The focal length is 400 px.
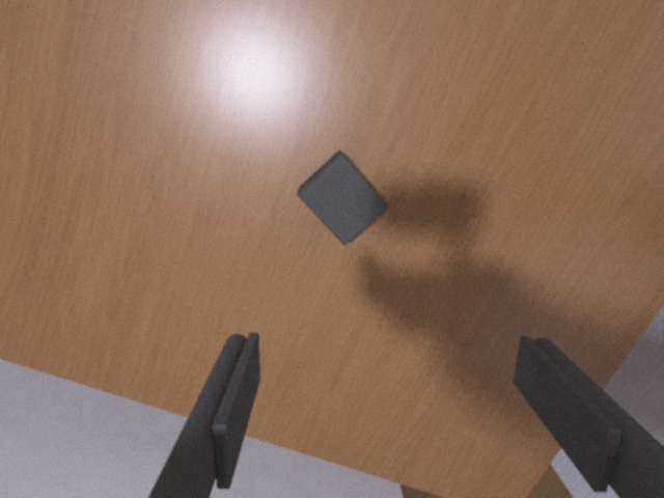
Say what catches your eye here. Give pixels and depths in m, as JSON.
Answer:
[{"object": "block", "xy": [341, 198], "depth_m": 0.320}]

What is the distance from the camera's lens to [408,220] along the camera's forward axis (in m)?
0.373

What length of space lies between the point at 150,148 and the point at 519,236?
0.343 metres

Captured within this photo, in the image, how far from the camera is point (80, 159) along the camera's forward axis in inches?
13.70

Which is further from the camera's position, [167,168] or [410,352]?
[410,352]

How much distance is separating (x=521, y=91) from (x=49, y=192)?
1.375ft

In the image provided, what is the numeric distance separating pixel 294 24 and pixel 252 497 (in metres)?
0.654

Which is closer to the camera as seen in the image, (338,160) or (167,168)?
(338,160)

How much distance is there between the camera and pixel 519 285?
39.7 centimetres

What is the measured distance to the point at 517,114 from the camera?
13.72 inches

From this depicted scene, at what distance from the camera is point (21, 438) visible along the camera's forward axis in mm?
570

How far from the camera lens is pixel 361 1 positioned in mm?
319

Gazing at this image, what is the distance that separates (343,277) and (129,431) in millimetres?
504

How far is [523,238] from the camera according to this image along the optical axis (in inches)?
15.04

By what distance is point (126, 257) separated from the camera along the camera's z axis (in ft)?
1.231

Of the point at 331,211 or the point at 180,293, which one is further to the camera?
the point at 180,293

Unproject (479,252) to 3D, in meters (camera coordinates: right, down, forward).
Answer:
(0.141, 0.003, 0.385)

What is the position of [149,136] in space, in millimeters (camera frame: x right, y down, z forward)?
(-155, -96, 344)
